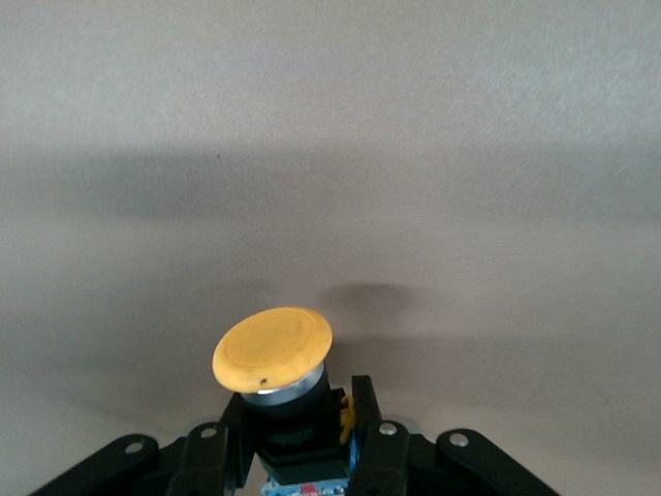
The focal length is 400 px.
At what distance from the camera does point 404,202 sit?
0.535 ft

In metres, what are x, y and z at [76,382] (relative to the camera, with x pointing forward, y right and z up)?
(0.213, -0.138, -0.072)

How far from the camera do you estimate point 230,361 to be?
12.6 centimetres

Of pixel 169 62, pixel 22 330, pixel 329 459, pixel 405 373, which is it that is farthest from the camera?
pixel 22 330

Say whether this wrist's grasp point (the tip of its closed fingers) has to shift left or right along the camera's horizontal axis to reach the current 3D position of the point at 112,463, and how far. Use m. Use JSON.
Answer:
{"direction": "left", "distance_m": 0.045}

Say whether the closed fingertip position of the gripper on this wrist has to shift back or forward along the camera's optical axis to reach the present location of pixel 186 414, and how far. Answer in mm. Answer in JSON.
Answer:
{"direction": "forward", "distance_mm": 44}

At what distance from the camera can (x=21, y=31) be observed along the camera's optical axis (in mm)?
165

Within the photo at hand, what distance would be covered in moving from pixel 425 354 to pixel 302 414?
7.3cm

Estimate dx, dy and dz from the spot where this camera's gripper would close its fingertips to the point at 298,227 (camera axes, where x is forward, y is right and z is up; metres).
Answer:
(0.008, -0.004, 0.069)

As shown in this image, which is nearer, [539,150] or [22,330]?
[539,150]

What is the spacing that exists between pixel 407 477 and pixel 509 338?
96 mm

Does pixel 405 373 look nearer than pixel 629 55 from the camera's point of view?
No

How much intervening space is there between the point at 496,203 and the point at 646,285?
0.228 ft

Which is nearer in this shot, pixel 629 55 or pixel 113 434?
pixel 629 55

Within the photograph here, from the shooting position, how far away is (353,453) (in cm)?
13.3

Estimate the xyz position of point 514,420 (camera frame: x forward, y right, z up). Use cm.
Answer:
(18.3, 8.4, -7.9)

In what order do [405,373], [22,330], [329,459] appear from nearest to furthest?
1. [329,459]
2. [405,373]
3. [22,330]

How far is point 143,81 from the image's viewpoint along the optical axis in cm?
16.4

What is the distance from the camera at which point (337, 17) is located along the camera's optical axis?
0.148m

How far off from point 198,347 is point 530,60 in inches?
7.39

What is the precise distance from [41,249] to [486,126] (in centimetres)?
21.0

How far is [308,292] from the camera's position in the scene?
180mm

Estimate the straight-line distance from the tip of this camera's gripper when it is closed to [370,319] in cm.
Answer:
4.2

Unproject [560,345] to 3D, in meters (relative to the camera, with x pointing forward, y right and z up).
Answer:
(0.171, 0.098, -0.041)

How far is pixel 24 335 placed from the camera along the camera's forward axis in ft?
0.685

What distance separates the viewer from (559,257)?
16.1 centimetres

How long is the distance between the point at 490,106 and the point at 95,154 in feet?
0.548
